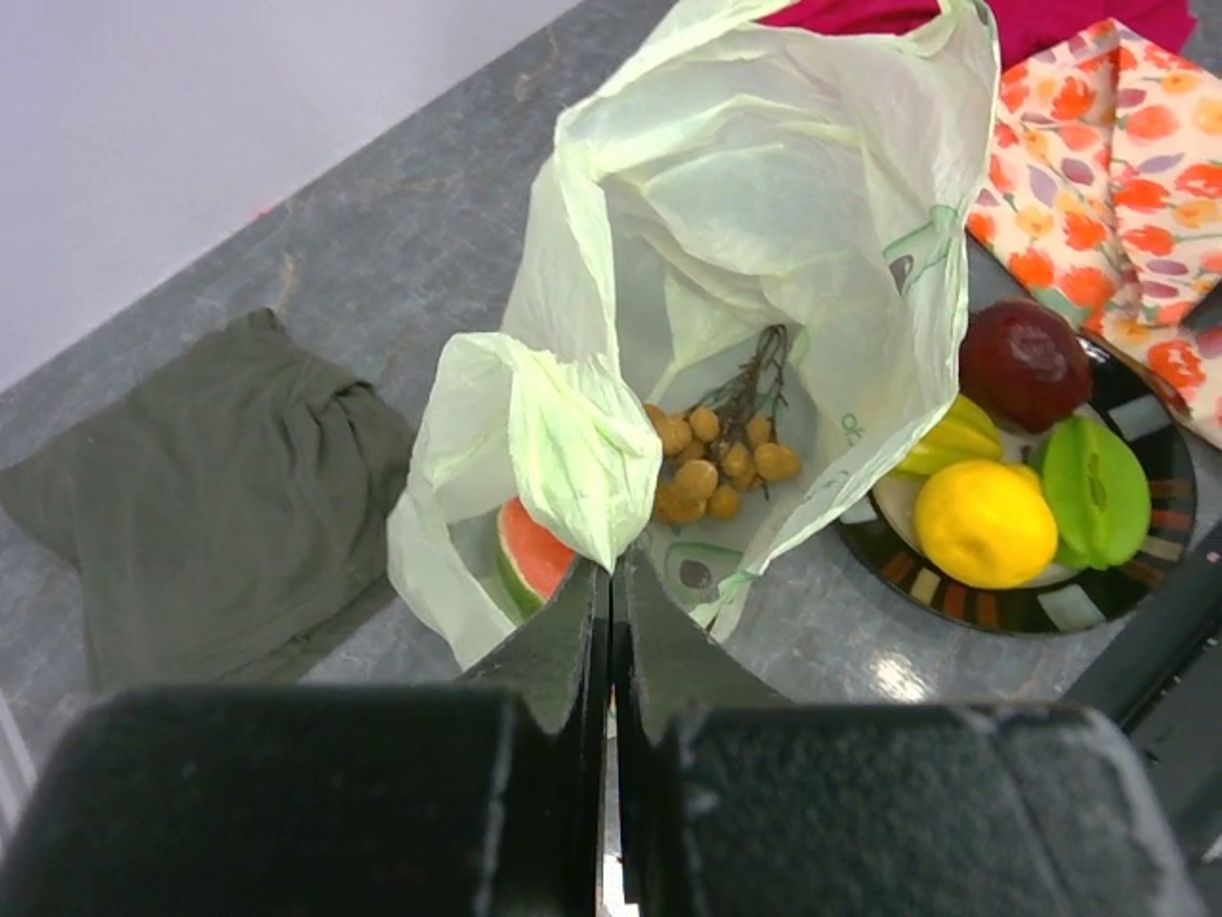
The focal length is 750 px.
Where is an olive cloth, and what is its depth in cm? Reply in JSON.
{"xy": [218, 507], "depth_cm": 51.2}
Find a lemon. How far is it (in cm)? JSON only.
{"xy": [982, 514], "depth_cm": 41.1}
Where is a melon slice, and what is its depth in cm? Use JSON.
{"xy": [531, 558], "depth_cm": 45.2}
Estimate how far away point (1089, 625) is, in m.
0.417
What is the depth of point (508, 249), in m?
0.616
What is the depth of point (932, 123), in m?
0.323
